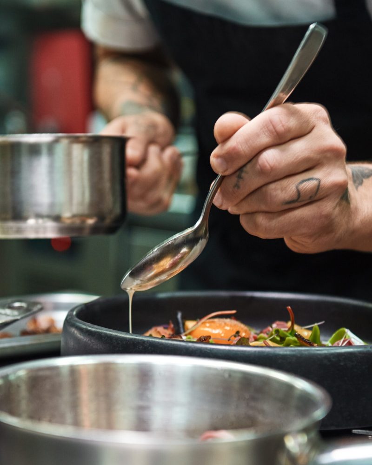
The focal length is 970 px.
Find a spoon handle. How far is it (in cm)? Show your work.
Location: (285, 85)
Endpoints: (200, 218), (323, 25)
Apparent span = √((323 - 200)² + (218 - 25)²) = 229 px
True span ≈ 13.1 cm
Distance from the camera = focal length × true span / apparent span = 970 × 13.1 / 229 = 55.5 cm
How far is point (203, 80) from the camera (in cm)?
94.3
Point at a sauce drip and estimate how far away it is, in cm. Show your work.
Location: (130, 299)
Endpoints: (130, 289), (130, 334)
Apparent span = 334 - 289 = 45 px
True span ≈ 2.9 cm
Distance from the camera = focal length × true span / apparent span = 970 × 2.9 / 45 = 62.5 cm
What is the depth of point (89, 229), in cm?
71.5
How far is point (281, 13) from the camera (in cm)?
86.1
